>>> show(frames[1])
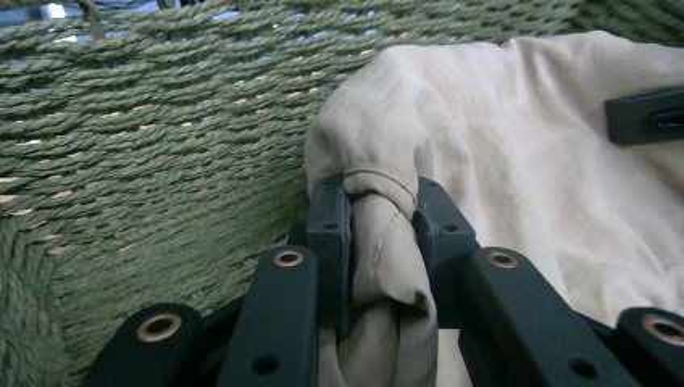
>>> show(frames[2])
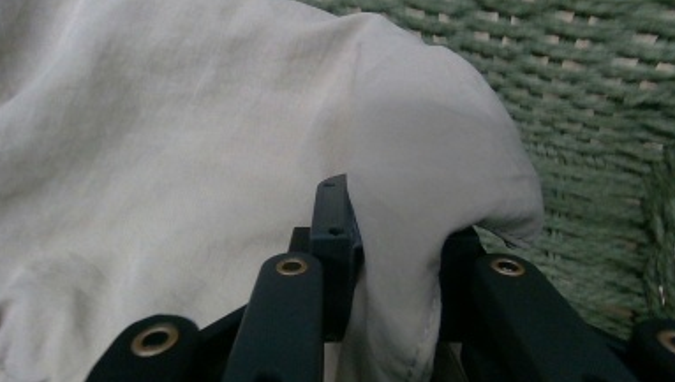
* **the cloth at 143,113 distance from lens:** 13.1 cm.
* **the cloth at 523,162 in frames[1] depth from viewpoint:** 16.9 cm.
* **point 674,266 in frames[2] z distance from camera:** 13.3 cm.
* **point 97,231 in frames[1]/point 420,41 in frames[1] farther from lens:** Point 420,41 in frames[1].
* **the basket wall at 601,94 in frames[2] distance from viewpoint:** 14.3 cm.
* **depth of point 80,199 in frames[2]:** 12.6 cm.
